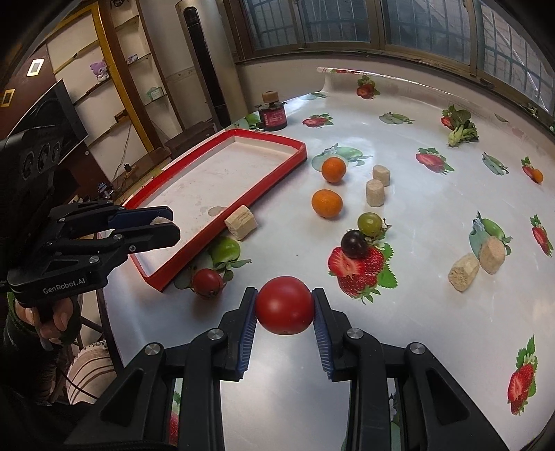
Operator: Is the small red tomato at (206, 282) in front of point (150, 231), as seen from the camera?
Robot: no
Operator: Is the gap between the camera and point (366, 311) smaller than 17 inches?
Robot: yes
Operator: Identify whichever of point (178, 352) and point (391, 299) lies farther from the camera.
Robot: point (391, 299)
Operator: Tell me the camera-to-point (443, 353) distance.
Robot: 5.2 inches
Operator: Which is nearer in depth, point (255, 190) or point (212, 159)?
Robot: point (255, 190)
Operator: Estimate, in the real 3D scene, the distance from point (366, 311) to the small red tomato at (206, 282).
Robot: 6.0 inches
